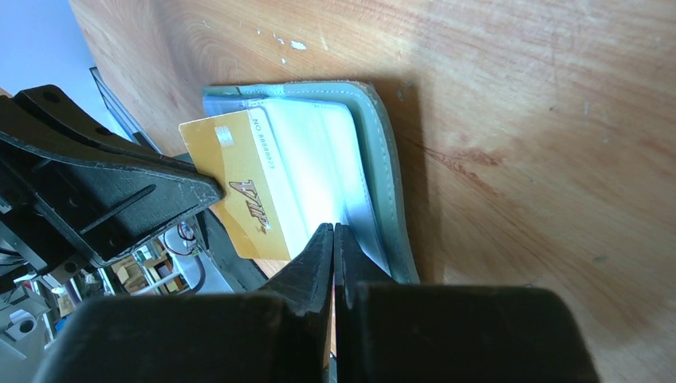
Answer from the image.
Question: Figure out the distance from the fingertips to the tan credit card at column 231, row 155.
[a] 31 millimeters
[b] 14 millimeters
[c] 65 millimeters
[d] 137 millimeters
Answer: c

